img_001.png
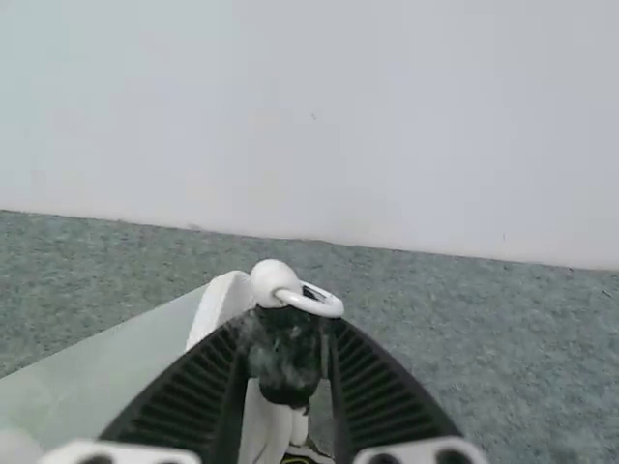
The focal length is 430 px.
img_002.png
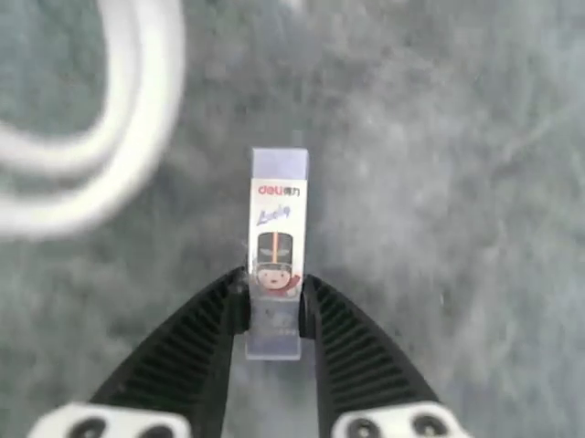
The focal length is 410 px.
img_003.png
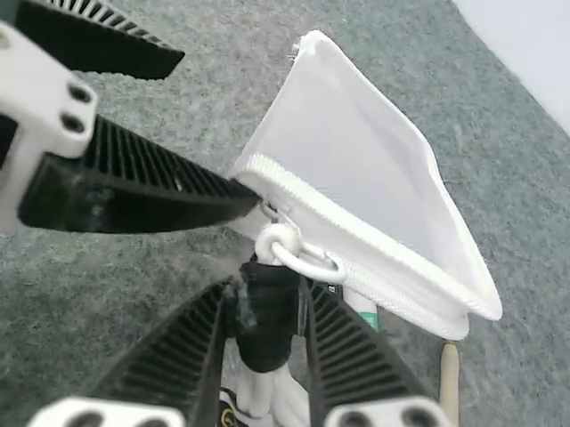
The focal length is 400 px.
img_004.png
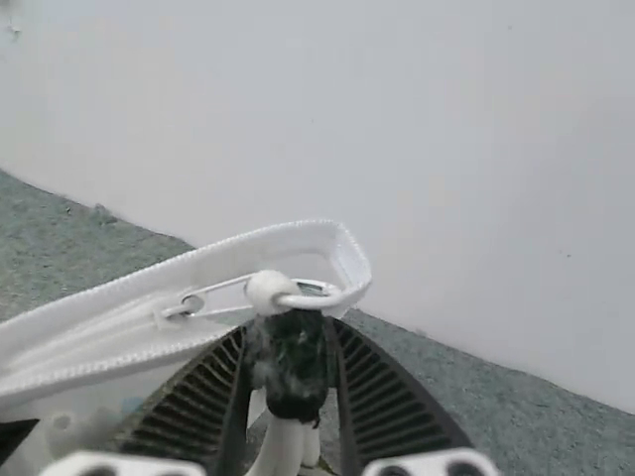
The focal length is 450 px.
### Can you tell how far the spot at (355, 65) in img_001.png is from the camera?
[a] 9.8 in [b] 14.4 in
b

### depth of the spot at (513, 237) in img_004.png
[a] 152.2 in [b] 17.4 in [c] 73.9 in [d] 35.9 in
b

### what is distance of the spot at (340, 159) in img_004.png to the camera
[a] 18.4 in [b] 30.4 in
a

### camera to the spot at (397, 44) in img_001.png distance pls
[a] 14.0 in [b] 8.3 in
a

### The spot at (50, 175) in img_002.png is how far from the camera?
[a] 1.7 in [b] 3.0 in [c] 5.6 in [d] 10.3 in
c

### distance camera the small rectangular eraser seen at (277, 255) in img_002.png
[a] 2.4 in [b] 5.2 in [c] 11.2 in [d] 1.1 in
b

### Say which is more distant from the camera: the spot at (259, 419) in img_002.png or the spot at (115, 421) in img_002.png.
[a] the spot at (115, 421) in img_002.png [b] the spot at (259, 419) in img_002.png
b

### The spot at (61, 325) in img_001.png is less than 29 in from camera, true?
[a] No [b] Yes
b

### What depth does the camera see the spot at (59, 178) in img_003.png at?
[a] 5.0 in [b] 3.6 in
b

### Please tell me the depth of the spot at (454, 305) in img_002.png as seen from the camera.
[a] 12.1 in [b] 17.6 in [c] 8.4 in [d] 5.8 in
d

